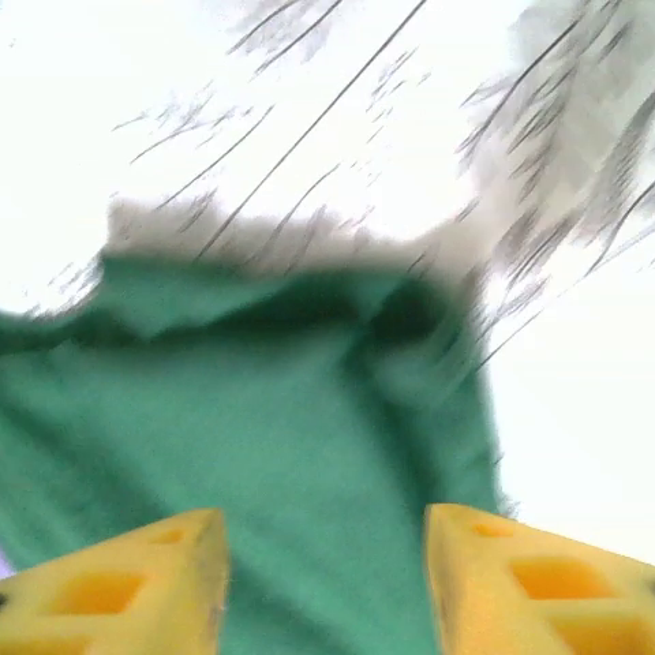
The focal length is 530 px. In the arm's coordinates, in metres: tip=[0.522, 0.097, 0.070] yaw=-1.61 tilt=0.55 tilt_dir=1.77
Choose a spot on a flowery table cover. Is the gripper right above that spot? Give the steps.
Flowery table cover: at (542, 156)
Where the gripper would land: (423, 387)
Error right in the picture ~ 0.017 m
Error up in the picture ~ 0.056 m
Picture right, in the arm's axes = (cos(yaw), sin(yaw)) = (cos(-1.61), sin(-1.61)) = (-0.039, -0.999)
Picture up, in the arm's axes = (-sin(yaw), cos(yaw)) = (0.999, -0.039)
Move = error right * picture right + error up * picture up = 0.017 * (-0.039, -0.999) + 0.056 * (0.999, -0.039) = (0.055, -0.019) m
Target = tip + move = (0.522, 0.097) + (0.055, -0.019) = (0.577, 0.078) m
Distance to move = sqrt(0.055**2 + (-0.019)**2) = 0.058 m
Lined up (within 0.02 m)? 0.058 >= 0.02, so no
